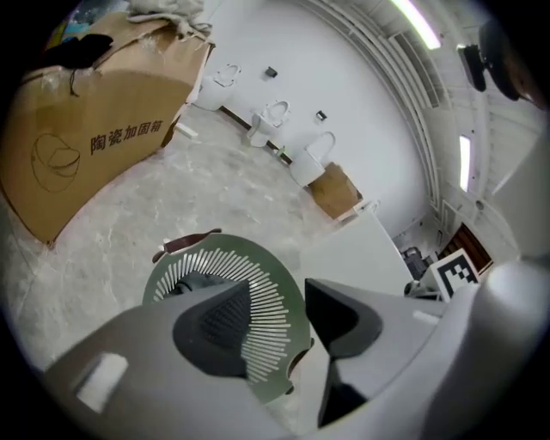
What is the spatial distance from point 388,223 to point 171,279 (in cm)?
455.8

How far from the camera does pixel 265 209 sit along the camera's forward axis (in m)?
0.963

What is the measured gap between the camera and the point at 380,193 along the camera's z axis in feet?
8.459

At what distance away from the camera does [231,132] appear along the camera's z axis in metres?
1.418

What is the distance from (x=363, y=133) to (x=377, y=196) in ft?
4.968

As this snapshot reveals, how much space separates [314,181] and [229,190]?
1.883 meters

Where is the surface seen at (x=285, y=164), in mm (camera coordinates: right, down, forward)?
(143, -947, 2162)

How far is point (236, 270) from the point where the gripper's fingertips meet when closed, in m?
0.282

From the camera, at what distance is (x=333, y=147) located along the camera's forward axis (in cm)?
209.0

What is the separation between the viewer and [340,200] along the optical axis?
1926mm

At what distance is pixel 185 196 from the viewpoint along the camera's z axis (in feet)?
1.813

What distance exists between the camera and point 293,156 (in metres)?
2.258

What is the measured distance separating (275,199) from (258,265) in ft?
2.808

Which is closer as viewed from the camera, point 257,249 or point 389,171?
point 257,249

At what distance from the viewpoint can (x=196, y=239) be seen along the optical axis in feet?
0.799

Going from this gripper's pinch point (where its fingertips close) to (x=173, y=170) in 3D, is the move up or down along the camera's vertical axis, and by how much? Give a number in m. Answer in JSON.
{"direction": "up", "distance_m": 0.316}

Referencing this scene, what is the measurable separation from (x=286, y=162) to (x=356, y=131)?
4.649ft

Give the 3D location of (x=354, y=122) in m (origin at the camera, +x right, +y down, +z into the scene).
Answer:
(1.343, -1.686, 1.762)

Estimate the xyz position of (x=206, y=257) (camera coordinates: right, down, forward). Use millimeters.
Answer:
(-176, 96, 292)

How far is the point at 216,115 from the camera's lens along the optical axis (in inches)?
58.32

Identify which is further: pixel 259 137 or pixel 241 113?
pixel 241 113

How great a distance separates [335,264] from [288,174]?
5.114ft

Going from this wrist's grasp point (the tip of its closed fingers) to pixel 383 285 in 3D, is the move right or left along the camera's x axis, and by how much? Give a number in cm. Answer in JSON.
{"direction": "right", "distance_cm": 40.8}

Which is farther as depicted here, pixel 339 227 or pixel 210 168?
pixel 339 227

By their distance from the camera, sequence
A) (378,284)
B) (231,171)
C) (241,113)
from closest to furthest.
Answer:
(378,284) → (231,171) → (241,113)

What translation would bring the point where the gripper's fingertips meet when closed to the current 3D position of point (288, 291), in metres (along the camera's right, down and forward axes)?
(0.021, 0.145, 0.214)

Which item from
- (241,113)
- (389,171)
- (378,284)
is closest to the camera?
(378,284)
